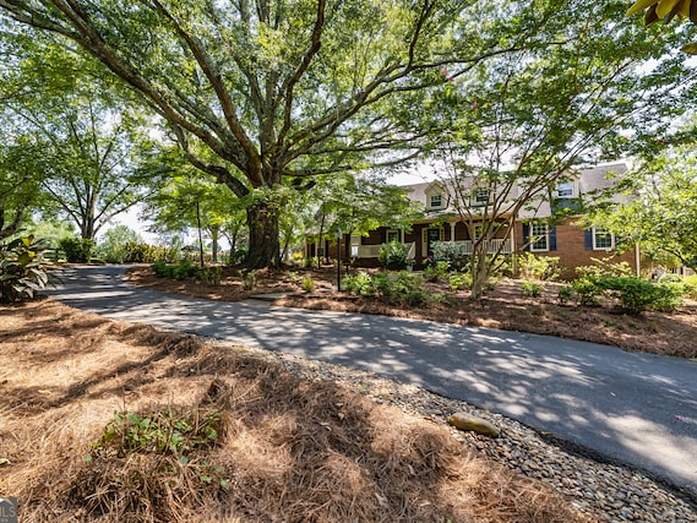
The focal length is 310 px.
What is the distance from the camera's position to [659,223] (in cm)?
863

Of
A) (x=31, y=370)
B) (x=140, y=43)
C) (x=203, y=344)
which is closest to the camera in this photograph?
(x=31, y=370)

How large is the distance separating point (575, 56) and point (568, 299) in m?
4.97

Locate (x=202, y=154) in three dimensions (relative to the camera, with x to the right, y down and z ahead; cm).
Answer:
(-642, -465, 1307)

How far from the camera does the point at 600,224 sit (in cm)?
1092

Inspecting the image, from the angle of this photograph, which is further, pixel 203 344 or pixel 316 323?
pixel 316 323

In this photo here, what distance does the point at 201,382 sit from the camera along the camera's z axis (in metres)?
2.08

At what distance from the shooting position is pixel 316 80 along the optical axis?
8.86 m

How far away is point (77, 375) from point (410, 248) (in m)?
16.9

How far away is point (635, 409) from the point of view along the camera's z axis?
8.53ft

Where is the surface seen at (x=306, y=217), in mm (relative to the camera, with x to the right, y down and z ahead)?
(-1987, -2027, 14072)

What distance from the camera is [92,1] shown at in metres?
6.30

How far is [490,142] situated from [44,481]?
818 cm

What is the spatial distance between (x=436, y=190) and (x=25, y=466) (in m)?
19.0

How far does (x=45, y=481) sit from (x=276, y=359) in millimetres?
1916

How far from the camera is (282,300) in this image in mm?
6813

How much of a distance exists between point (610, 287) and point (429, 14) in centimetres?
677

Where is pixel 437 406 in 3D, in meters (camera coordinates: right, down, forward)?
(0.66, 1.09, 2.36)

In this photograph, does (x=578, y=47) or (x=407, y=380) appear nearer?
(x=407, y=380)

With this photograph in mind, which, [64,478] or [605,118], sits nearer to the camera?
[64,478]

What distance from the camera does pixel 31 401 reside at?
5.60 ft

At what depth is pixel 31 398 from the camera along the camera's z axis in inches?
68.3

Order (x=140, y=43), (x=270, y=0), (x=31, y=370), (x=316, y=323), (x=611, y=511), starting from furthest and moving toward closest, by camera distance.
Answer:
(x=270, y=0) → (x=140, y=43) → (x=316, y=323) → (x=31, y=370) → (x=611, y=511)
